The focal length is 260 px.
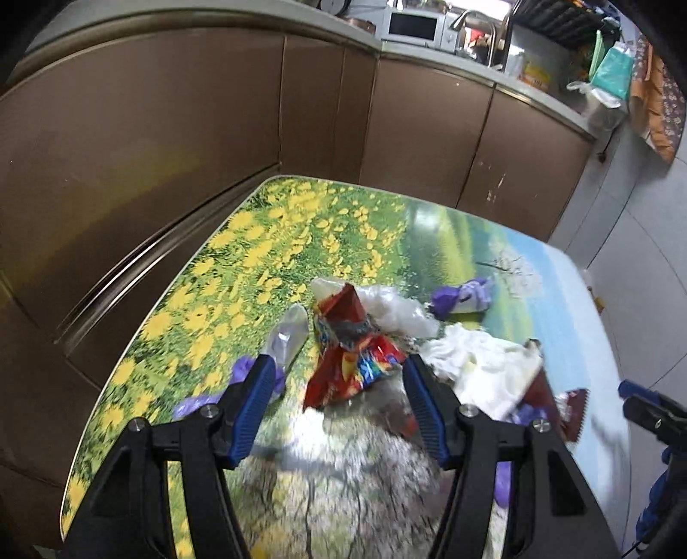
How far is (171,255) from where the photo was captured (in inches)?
14.08

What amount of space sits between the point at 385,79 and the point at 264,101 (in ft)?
2.174

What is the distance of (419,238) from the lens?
0.328 meters

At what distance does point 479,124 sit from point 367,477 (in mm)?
1074

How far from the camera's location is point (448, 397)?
8.3cm

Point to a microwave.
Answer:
(414, 26)

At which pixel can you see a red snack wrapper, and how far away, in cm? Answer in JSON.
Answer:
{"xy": [352, 357], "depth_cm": 14.8}

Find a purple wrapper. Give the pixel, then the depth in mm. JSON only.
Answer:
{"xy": [462, 296], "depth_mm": 224}

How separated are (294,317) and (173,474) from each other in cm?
15.6

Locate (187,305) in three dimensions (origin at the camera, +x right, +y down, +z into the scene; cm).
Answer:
(-14.6, 1.5, 22.3)

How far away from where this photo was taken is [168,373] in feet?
0.572

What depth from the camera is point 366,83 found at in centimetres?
73.7

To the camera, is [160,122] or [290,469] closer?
[290,469]

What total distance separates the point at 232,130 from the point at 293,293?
33.9 centimetres

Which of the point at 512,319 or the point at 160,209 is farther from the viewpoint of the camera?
the point at 160,209

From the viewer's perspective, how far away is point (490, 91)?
0.633 meters

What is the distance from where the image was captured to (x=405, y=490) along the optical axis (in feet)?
0.446

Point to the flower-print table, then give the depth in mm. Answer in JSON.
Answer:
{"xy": [241, 240], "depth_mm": 293}

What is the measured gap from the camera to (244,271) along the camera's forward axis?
259 millimetres

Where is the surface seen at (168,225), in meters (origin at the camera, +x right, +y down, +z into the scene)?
(-0.270, -0.099, 0.341)

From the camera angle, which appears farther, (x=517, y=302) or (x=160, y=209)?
(x=160, y=209)

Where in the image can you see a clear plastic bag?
(395,310)
